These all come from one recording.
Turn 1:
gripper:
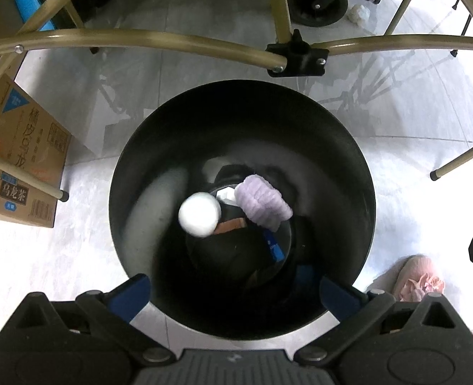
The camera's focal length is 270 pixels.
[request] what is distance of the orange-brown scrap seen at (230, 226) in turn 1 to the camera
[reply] 0.415 m
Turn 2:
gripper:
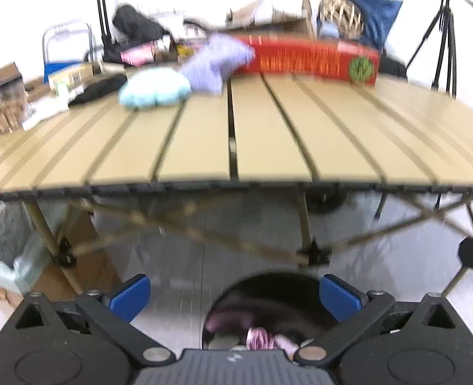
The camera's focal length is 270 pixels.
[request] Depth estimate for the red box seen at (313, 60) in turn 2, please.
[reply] 0.441 m
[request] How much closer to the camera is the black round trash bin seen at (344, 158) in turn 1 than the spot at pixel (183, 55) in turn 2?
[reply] 0.459 m
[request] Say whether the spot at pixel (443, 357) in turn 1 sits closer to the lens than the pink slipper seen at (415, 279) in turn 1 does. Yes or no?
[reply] Yes
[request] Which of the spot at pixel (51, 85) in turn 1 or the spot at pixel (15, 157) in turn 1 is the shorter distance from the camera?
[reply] The spot at pixel (15, 157) in turn 1
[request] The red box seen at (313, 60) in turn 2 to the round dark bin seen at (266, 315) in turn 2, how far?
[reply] 0.482 m
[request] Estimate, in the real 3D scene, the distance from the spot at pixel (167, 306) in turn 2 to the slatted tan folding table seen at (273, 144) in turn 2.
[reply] 0.556 m
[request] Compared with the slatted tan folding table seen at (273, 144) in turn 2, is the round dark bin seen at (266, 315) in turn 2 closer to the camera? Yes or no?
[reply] No
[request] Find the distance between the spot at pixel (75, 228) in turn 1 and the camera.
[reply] 0.468 m
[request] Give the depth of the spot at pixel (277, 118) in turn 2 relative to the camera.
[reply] 0.283 m
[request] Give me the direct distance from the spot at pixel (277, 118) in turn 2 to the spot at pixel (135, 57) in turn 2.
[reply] 0.670 m
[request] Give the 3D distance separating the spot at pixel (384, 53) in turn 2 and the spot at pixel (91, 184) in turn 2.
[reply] 1.129 m
